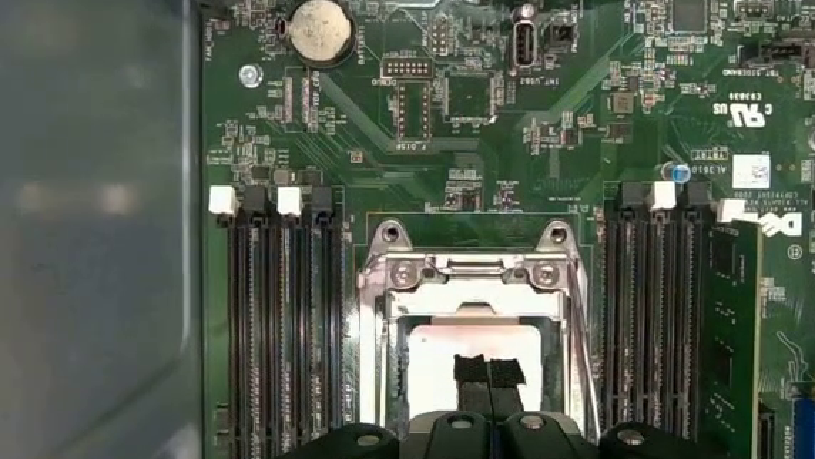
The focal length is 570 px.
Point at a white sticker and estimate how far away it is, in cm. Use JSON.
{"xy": [748, 167], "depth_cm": 19.3}
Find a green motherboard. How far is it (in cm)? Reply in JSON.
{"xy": [510, 91], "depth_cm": 19.1}
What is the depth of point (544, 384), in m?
0.19
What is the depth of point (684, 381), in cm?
19.1
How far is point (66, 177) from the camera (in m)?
0.12
